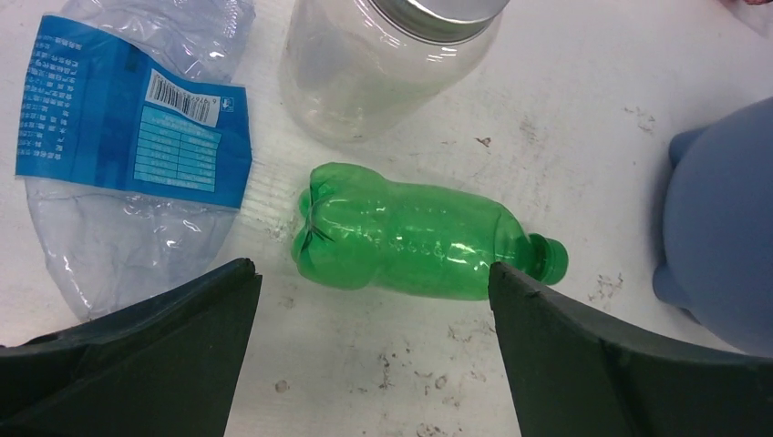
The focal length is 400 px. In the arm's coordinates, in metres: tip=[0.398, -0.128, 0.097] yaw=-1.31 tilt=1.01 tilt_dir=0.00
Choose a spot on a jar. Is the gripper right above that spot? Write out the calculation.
Jar: at (392, 64)
Where the gripper would land: (346, 265)
Offset right in the picture ≈ -0.001 m
Offset up in the picture ≈ 0.070 m
Picture right, in the arm's axes = (cos(yaw), sin(yaw)) = (cos(-1.31), sin(-1.31)) = (0.258, -0.966)
Picture up, in the arm's axes = (-sin(yaw), cos(yaw)) = (0.966, 0.258)
Move = offset right * picture right + offset up * picture up = -0.001 * (0.258, -0.966) + 0.070 * (0.966, 0.258) = (0.067, 0.019) m
New position = tip + move = (0.398, -0.128) + (0.067, 0.019) = (0.465, -0.109) m
Distance to move = sqrt(0.067^2 + 0.019^2) = 0.070 m
Lined up (within 0.02 m)? 0.070 >= 0.02, so no
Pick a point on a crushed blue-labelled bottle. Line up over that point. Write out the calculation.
Crushed blue-labelled bottle: at (128, 137)
Where the gripper would land: (346, 265)
Offset right in the picture ≈ -0.092 m
Offset up in the picture ≈ 0.055 m
Picture right, in the arm's axes = (cos(yaw), sin(yaw)) = (cos(-1.31), sin(-1.31)) = (0.258, -0.966)
Picture up, in the arm's axes = (-sin(yaw), cos(yaw)) = (0.966, 0.258)
Move = offset right * picture right + offset up * picture up = -0.092 * (0.258, -0.966) + 0.055 * (0.966, 0.258) = (0.029, 0.103) m
New position = tip + move = (0.398, -0.128) + (0.029, 0.103) = (0.427, -0.025) m
Distance to move = sqrt(0.029^2 + 0.103^2) = 0.107 m
Lined up already (within 0.02 m)? 0.107 >= 0.02, so no
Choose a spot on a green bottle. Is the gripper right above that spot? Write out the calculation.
Green bottle: at (410, 241)
Where the gripper would land: (346, 265)
Offset right in the picture ≈ 0.030 m
Offset up in the picture ≈ 0.011 m
Picture right, in the arm's axes = (cos(yaw), sin(yaw)) = (cos(-1.31), sin(-1.31)) = (0.258, -0.966)
Picture up, in the arm's axes = (-sin(yaw), cos(yaw)) = (0.966, 0.258)
Move = offset right * picture right + offset up * picture up = 0.030 * (0.258, -0.966) + 0.011 * (0.966, 0.258) = (0.018, -0.026) m
New position = tip + move = (0.398, -0.128) + (0.018, -0.026) = (0.416, -0.154) m
Distance to move = sqrt(0.018^2 + (-0.026)^2) = 0.032 m
Lined up (within 0.02 m)? 0.032 >= 0.02, so no
